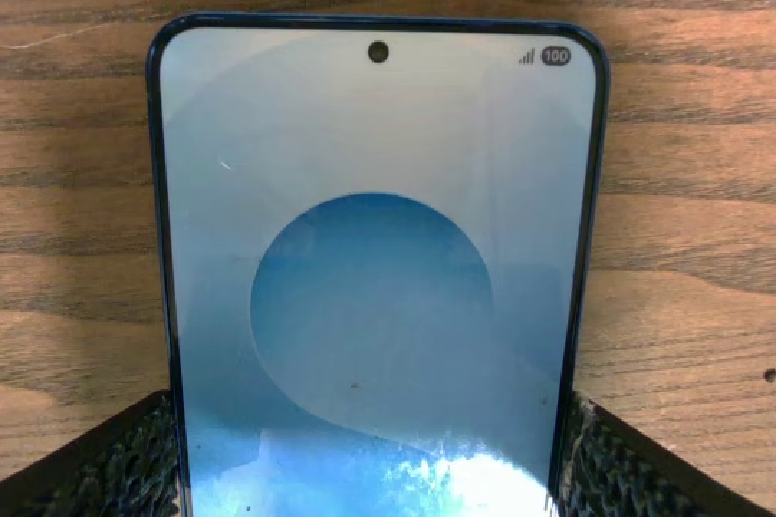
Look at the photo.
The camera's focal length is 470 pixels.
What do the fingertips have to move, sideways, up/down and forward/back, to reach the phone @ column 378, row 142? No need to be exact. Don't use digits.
Zero centimetres to the right, six centimetres up, one centimetre forward
